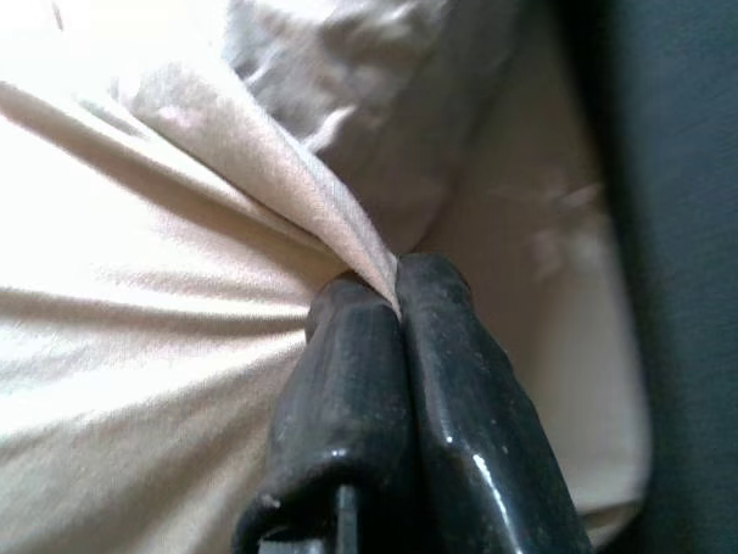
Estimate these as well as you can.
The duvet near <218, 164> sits 10.1cm from the camera.
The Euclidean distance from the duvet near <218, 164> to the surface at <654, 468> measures 23.6cm.
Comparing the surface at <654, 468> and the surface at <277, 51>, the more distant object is the surface at <654, 468>.
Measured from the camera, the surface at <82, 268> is 9.7cm away.
